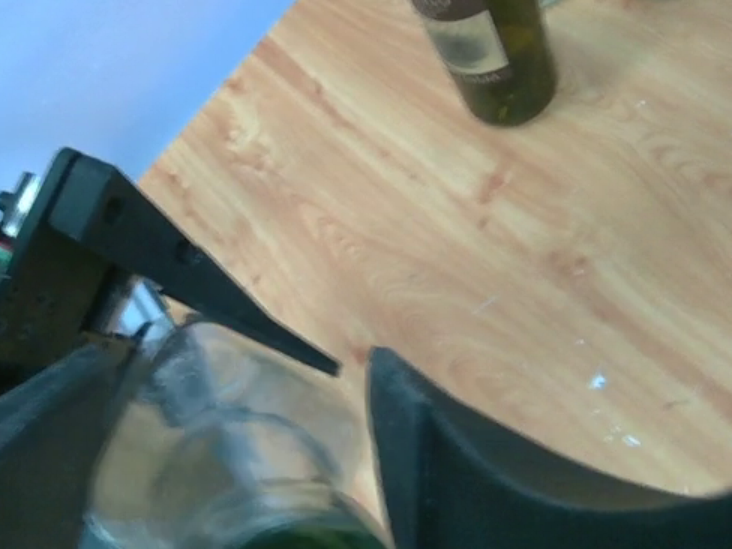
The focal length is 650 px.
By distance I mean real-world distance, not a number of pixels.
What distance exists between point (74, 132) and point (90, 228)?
0.586m

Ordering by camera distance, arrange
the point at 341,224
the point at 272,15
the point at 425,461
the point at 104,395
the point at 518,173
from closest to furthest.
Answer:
the point at 425,461 → the point at 104,395 → the point at 518,173 → the point at 341,224 → the point at 272,15

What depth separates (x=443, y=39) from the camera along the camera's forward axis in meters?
0.443

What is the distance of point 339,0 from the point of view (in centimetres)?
66.2

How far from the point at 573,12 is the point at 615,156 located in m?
0.136

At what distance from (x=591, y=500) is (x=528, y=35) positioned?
1.415 feet

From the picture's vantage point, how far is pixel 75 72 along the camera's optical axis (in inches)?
24.56

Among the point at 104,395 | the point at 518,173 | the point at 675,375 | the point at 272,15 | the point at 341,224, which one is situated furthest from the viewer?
the point at 272,15

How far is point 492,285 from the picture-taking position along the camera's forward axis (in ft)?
1.667

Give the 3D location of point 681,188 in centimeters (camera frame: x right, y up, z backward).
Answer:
(21.2, 5.9, -47.9)

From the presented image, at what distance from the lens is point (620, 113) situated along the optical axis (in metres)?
0.512

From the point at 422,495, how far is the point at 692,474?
15.04 inches

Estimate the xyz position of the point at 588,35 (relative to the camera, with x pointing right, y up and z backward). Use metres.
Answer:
(0.172, 0.189, -0.542)

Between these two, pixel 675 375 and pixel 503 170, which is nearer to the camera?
pixel 675 375

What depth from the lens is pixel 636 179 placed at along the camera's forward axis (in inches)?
19.39

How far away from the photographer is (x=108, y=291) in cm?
20.1

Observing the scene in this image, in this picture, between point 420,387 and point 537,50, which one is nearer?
point 420,387

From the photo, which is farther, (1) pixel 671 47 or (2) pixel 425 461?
(1) pixel 671 47

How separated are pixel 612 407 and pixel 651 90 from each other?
0.234 meters

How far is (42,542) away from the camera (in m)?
0.099

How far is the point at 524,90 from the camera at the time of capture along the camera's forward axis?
0.497 m

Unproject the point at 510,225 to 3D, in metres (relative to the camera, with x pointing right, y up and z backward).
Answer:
(0.107, 0.037, -0.518)
